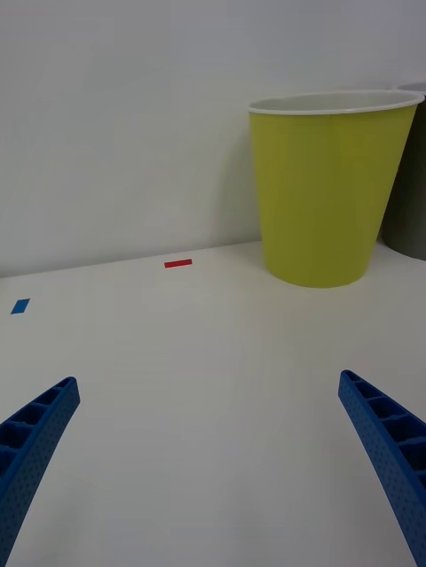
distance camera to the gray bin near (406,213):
520 mm
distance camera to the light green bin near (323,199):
411 mm
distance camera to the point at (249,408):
327 mm
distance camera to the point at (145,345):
418 mm
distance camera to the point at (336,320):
430 mm
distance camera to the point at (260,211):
489 mm
